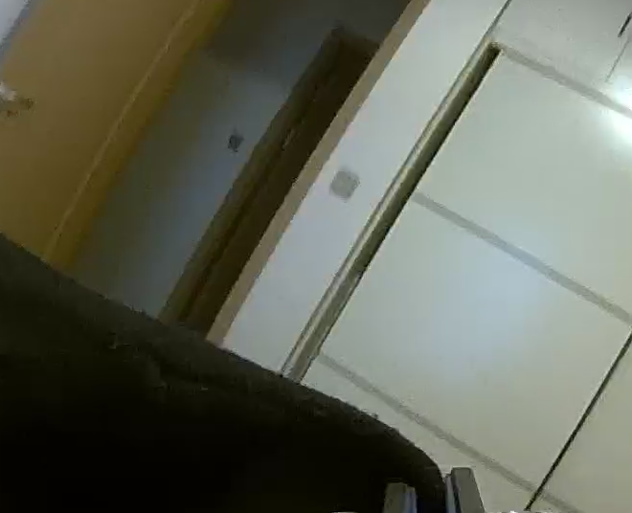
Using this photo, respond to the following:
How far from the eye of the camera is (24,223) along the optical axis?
8.066 feet

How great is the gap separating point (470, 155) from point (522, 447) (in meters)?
1.07

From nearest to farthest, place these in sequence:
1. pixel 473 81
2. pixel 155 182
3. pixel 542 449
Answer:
pixel 542 449
pixel 473 81
pixel 155 182

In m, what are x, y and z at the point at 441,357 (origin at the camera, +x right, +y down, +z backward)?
(0.425, 0.342, -2.391)

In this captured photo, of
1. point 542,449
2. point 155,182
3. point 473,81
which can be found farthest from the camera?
point 155,182

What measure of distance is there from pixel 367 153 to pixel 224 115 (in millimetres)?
943

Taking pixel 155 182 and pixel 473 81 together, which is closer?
pixel 473 81

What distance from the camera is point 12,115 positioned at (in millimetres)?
2209

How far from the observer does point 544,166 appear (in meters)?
2.48

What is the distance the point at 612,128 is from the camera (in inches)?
95.65

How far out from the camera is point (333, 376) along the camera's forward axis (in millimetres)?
2447

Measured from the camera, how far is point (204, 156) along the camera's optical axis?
3308mm

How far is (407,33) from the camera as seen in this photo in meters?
2.67

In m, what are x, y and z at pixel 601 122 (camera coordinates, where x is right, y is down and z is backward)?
(1.027, -0.505, -2.445)

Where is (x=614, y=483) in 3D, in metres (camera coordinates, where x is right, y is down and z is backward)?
(0.969, 0.742, -2.123)

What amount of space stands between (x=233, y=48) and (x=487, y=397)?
77.20 inches

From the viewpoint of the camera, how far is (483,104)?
2610 mm

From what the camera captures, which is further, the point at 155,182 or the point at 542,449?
the point at 155,182

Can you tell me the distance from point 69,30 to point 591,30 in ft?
6.19

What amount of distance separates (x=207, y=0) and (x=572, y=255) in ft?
5.78

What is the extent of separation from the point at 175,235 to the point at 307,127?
2.787 ft

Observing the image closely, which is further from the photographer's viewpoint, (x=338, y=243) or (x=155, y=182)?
(x=155, y=182)

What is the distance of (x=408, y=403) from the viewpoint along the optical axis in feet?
7.76
